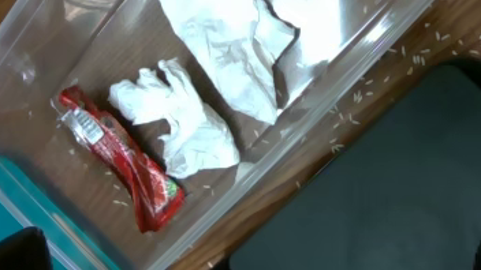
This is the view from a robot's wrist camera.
**What is the distance that the fingertips are from the black tray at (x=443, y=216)?
(1) 15.3 cm
(2) 28.3 cm**
2

**how much further does the gripper need to advance to be level with the tub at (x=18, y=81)
(1) 111.8 cm
(2) 24.0 cm
(3) 51.8 cm**
2

**How far away from the fingertips is the red-and-white wrapper?
(1) 7.6 cm
(2) 14.9 cm
(3) 3.8 cm
(4) 29.4 cm**
4

